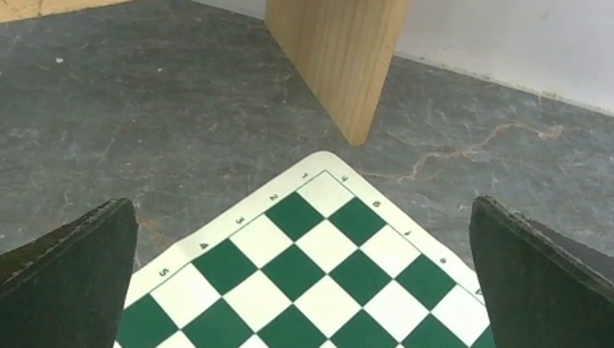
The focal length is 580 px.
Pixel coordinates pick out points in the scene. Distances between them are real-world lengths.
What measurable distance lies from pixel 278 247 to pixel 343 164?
109 mm

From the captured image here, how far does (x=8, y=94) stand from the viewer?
52.2 cm

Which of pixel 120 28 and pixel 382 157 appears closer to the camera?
pixel 382 157

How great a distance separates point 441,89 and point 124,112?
326mm

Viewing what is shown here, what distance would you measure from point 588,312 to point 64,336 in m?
0.090

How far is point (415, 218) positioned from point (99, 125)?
29.2 cm

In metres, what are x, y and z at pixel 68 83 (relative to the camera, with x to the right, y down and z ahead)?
(-0.227, -0.087, 0.542)

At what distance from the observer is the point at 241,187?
19.41 inches

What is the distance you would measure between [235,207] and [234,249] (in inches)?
1.58

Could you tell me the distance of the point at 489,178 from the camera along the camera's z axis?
53.8cm

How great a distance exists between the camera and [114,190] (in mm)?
473

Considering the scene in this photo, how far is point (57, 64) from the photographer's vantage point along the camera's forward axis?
556mm

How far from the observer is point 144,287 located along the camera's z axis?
42.1cm

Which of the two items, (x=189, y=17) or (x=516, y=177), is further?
(x=189, y=17)

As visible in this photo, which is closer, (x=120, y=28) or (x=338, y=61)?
(x=338, y=61)

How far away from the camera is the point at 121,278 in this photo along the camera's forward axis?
0.139 metres

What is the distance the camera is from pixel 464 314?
444mm

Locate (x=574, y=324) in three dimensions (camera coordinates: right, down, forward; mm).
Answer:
(43, 24, 93)

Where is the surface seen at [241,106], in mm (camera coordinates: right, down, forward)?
(-63, -65, 553)

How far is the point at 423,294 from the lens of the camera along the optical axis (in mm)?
450

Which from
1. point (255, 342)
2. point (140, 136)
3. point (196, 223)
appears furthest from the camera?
point (140, 136)

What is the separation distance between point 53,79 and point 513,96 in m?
0.473

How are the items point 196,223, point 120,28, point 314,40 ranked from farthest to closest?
1. point 120,28
2. point 314,40
3. point 196,223
